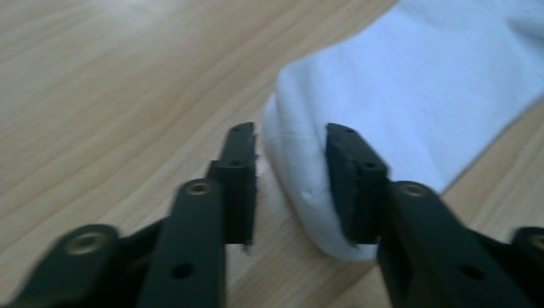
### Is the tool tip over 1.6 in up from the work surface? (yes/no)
no

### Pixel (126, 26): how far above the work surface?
It's 0.0 in up.

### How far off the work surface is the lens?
It's 4.9 in up.

